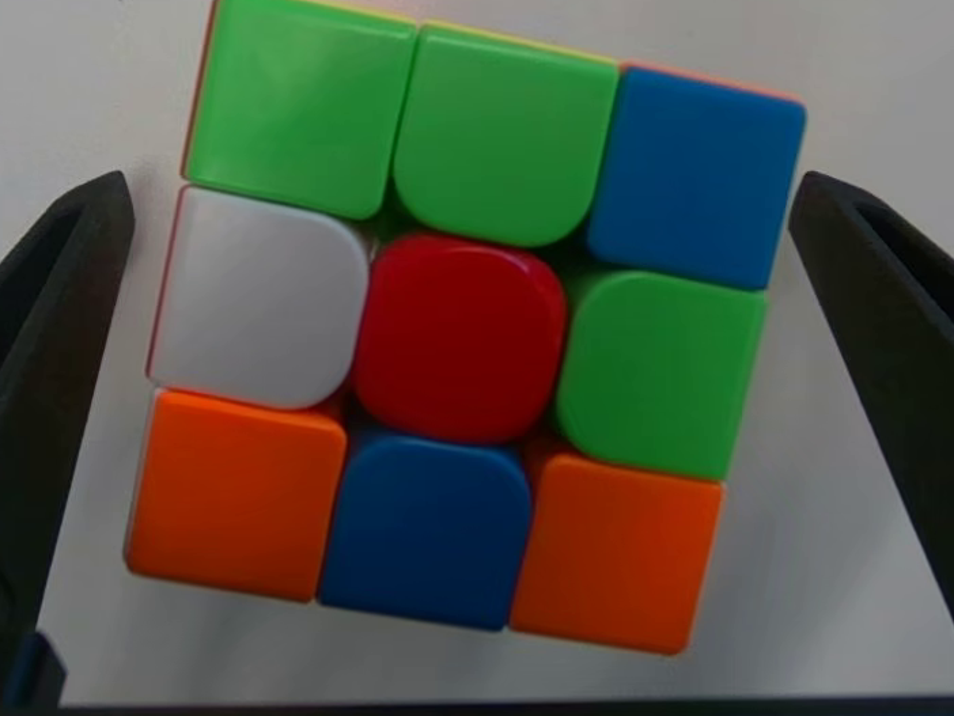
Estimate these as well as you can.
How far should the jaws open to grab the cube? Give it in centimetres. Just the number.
1.9
